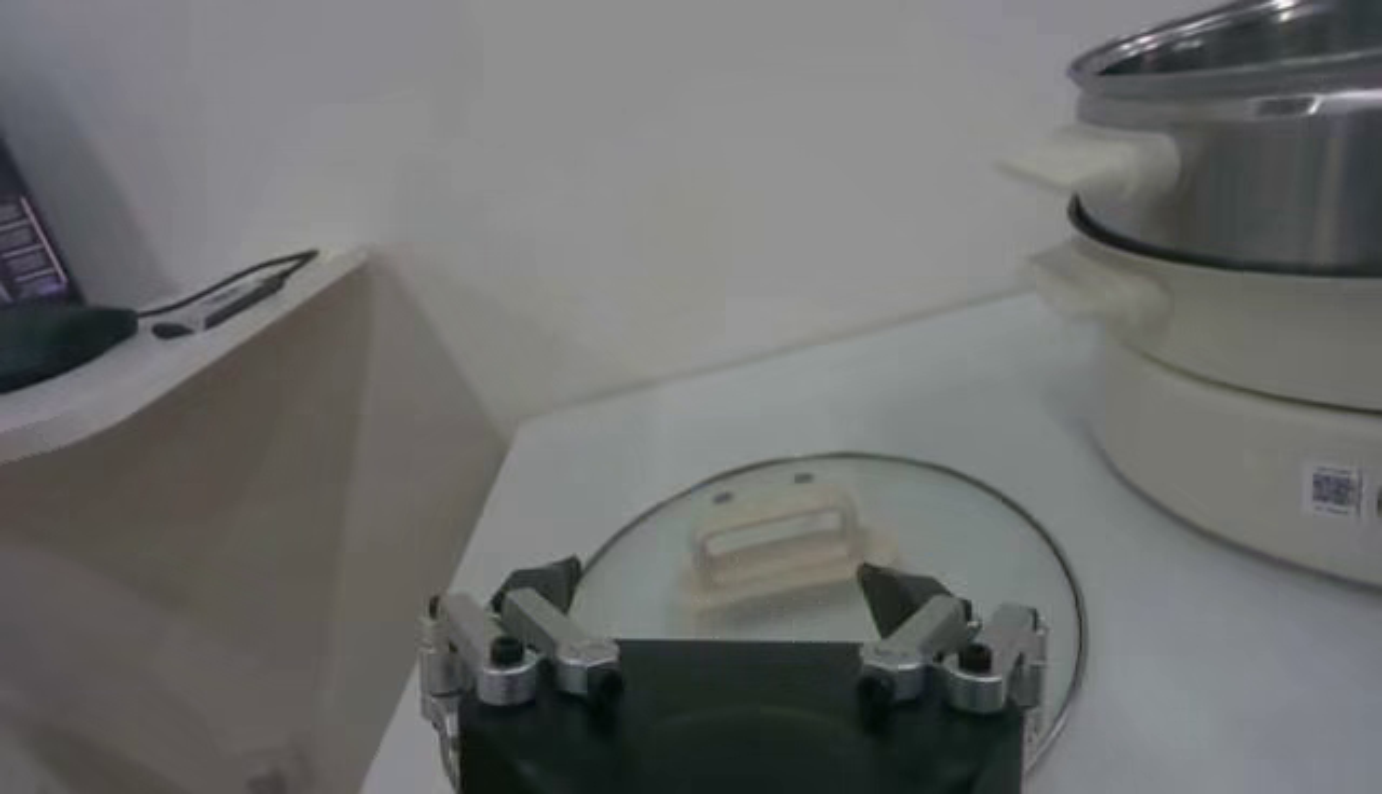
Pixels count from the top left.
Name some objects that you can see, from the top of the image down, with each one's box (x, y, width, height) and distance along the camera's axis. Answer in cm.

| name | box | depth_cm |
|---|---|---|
| white electric cooker | [1006, 0, 376, 585] | 26.5 |
| stainless steel steamer pot | [1015, 0, 367, 278] | 25.2 |
| black box | [0, 140, 80, 169] | 57.3 |
| black computer mouse | [0, 304, 138, 89] | 42.2 |
| glass pot lid | [570, 453, 516, 315] | 36.6 |

